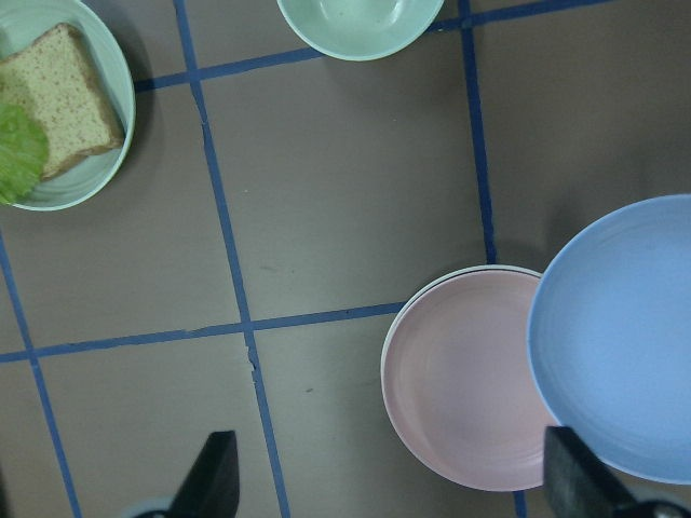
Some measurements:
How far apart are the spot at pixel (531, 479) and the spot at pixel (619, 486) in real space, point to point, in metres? 0.393 m.
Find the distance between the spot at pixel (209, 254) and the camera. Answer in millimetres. 489 mm.
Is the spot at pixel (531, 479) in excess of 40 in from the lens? No.
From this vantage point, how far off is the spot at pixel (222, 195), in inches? 18.8 in.
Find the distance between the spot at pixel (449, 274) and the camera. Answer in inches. 17.4 in.
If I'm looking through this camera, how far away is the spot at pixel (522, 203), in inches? 17.5 in.
